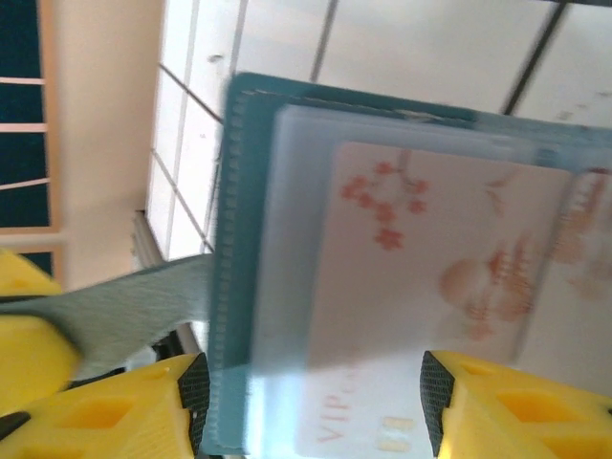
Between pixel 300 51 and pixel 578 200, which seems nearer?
pixel 578 200

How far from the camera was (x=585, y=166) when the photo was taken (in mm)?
87

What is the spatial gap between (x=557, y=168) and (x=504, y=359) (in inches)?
2.05

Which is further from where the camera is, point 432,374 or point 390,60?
point 390,60

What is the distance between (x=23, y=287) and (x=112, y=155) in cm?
49.4

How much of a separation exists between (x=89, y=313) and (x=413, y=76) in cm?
12.3

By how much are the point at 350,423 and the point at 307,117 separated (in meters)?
0.080

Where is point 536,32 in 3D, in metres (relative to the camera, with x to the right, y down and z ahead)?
(0.061, -0.053, 0.099)

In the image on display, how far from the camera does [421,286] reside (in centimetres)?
9.2

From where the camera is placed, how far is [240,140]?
80 mm

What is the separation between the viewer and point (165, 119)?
0.409m

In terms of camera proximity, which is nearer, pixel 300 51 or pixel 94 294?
pixel 94 294

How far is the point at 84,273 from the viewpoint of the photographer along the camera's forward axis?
59.7 centimetres

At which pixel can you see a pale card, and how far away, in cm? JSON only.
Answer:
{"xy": [430, 287], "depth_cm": 9.3}

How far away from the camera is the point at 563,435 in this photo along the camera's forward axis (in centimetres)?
5.7

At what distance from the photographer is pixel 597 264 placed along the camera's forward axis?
8.7 cm

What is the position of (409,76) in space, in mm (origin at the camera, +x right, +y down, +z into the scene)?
(37, -56, 134)

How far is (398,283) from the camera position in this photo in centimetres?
9.1
